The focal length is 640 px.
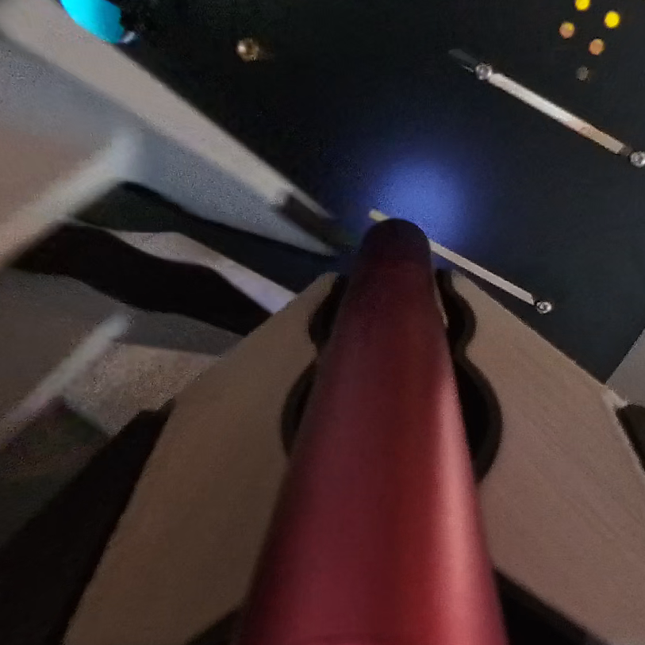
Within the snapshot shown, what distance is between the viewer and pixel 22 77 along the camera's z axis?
0.105 metres

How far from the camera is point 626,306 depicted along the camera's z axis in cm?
20.4

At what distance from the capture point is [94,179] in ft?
0.350

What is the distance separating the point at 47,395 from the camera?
5.13 inches

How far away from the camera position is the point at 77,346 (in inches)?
5.37

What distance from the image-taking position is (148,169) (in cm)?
11.5

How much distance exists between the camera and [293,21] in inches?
7.87
